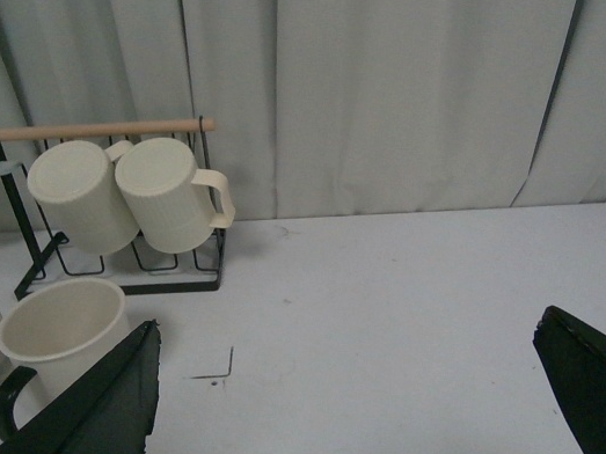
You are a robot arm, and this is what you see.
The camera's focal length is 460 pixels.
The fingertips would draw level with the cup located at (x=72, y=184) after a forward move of 30.2 cm.
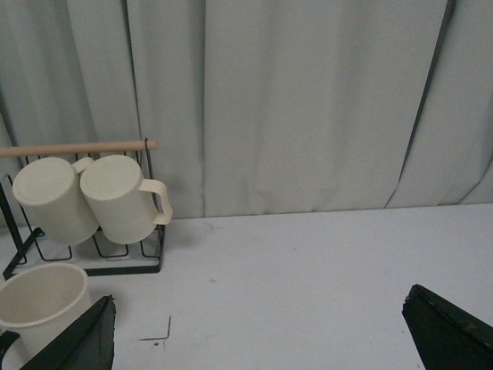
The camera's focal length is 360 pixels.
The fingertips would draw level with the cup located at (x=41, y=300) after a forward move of 23.0 cm.
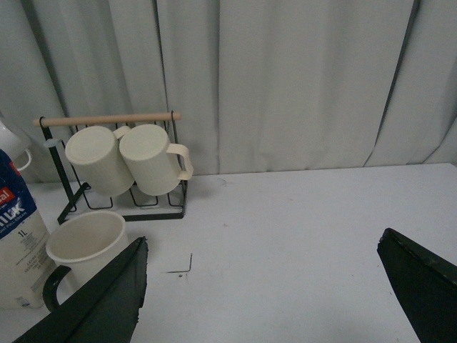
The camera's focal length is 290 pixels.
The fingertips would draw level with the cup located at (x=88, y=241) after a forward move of 22.9 cm.
